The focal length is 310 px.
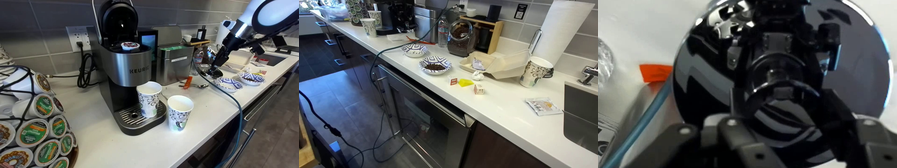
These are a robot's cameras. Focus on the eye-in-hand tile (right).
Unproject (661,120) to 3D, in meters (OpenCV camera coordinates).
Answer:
(-0.089, 0.038, 0.315)

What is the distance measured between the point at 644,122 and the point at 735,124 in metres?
0.155

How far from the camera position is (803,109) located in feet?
0.583

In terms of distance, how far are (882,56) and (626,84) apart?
286mm

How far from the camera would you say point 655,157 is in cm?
10.1

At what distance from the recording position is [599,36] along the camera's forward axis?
317 millimetres

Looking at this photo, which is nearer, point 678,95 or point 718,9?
point 718,9

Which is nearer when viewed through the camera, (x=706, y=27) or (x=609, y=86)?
(x=706, y=27)

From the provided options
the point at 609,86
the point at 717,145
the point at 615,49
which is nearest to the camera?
the point at 717,145

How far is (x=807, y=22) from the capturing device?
17.2 cm

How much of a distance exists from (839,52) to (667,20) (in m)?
0.184

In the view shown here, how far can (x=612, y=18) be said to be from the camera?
11.83 inches

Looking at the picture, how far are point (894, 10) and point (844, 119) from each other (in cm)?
18.7

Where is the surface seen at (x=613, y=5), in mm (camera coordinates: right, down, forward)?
(-131, -77, 291)

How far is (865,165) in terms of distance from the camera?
10.1cm

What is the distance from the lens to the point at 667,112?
32.6cm

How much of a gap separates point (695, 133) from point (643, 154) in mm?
21

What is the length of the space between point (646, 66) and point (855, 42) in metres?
0.235

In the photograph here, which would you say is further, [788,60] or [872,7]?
[872,7]

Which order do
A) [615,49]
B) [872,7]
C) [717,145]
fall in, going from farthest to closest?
[615,49] > [872,7] > [717,145]

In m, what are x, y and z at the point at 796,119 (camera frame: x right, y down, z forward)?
(0.028, 0.020, 0.181)

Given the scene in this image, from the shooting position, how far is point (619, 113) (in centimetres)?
39.7

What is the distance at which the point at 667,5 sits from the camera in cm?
28.8
